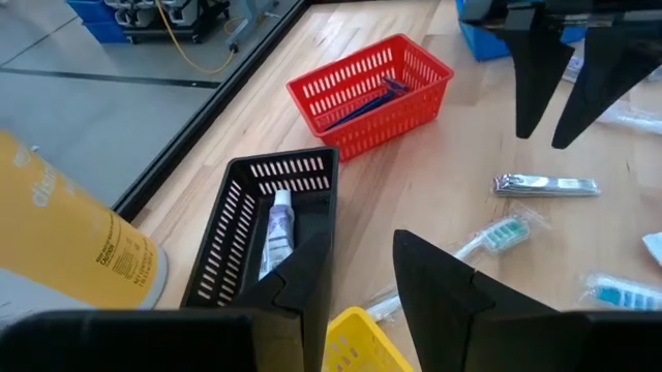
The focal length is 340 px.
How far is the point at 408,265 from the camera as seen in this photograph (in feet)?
0.295

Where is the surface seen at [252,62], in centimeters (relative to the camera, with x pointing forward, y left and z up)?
(53.5, 13.0, 20.3)

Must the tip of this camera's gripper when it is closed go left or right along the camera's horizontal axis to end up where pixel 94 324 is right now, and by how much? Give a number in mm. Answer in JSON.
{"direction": "left", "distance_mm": 36}

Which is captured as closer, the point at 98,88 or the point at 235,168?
the point at 235,168

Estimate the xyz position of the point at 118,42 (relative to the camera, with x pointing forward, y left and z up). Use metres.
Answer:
(3.077, 2.001, 1.360)

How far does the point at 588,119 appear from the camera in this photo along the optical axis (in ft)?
0.705

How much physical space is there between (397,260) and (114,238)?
0.879 ft

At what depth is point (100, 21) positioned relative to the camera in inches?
114.57

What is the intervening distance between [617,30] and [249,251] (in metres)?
0.309

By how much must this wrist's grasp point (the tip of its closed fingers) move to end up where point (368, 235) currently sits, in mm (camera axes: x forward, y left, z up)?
(195, -22, -23)

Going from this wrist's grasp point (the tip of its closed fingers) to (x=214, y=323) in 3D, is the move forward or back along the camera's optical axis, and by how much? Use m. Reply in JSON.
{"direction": "back", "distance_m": 0.075}

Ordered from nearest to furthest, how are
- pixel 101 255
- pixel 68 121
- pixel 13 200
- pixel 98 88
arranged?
1. pixel 13 200
2. pixel 101 255
3. pixel 68 121
4. pixel 98 88

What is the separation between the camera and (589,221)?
0.263 meters

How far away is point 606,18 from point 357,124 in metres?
0.193

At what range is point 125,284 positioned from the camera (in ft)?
0.924

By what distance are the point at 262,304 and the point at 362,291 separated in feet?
0.736

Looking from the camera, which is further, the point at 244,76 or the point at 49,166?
the point at 244,76

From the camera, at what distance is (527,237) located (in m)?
0.265

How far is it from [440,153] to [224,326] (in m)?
0.334

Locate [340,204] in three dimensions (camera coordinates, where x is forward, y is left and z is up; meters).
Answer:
(0.334, -0.007, -0.015)

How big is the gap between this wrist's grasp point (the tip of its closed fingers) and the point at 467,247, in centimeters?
18.8

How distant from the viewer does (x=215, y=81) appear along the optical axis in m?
2.261

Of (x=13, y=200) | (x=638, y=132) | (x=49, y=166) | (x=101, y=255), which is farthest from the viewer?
(x=638, y=132)

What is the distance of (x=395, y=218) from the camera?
1.011 feet

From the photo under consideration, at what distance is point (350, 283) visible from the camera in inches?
11.04

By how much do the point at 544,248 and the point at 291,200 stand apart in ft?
0.752
